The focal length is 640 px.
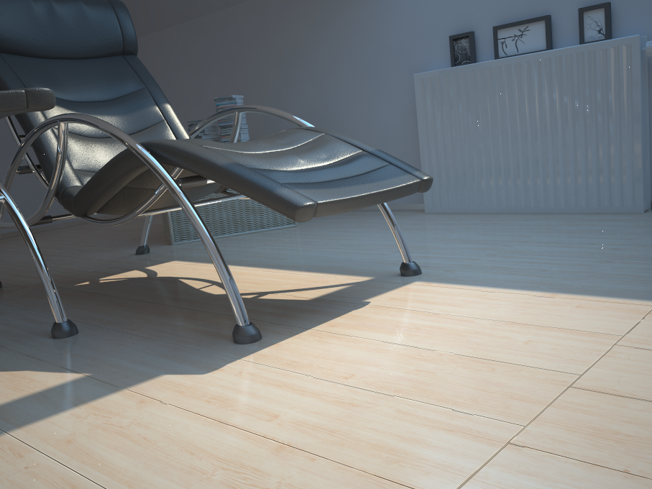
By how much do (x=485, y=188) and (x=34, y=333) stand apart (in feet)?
7.74

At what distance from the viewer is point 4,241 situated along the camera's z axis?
15.5ft

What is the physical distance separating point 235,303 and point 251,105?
3.86 feet

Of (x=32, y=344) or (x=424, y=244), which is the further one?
(x=424, y=244)

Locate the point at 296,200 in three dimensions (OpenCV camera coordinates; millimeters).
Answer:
(-73, -108, 1593)

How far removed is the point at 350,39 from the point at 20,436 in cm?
331

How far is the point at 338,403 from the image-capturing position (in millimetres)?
1222

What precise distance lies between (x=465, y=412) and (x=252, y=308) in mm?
1002

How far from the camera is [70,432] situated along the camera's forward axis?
123 centimetres

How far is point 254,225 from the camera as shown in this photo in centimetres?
371

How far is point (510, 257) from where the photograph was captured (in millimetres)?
2320

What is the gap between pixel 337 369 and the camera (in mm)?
1404

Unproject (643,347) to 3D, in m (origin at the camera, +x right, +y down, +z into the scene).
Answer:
(0.67, 0.22, 1.33)

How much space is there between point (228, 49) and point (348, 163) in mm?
3136

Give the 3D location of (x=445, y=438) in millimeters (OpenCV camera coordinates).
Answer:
(195, 317, 1040)

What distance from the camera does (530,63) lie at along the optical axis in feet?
10.3

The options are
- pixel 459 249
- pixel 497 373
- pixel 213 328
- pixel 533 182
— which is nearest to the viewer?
pixel 497 373

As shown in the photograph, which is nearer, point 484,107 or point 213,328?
point 213,328

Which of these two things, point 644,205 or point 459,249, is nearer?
point 459,249

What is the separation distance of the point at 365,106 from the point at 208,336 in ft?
8.52

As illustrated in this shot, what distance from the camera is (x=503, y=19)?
332cm

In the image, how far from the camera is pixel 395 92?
385 cm

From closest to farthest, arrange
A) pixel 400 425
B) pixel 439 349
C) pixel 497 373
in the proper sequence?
pixel 400 425
pixel 497 373
pixel 439 349
